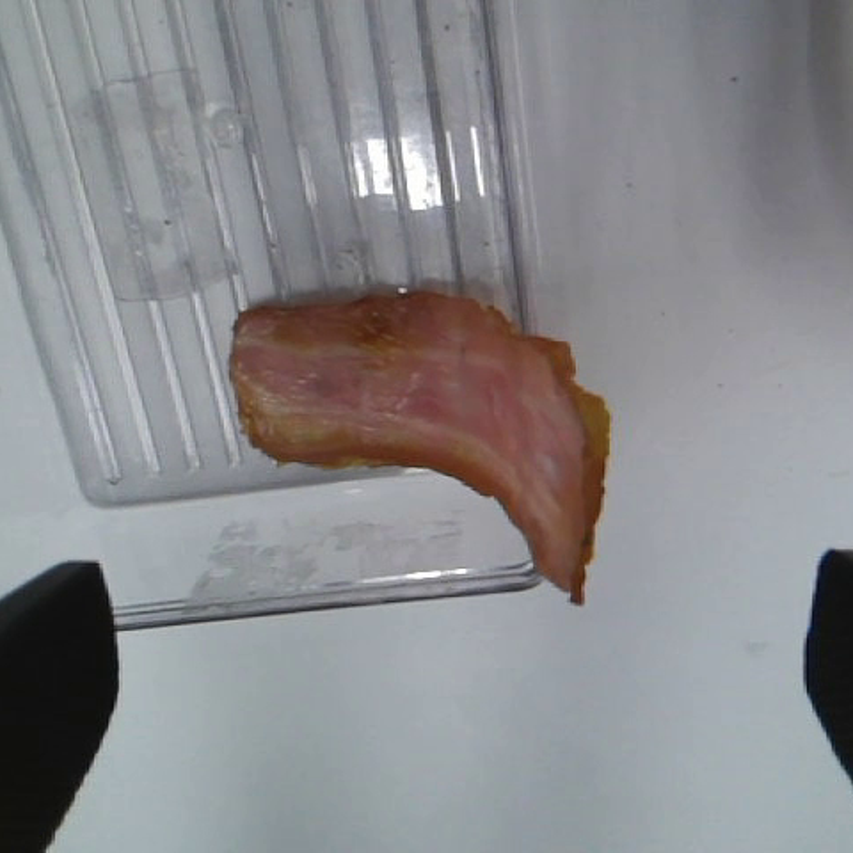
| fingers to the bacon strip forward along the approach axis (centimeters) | 10 |
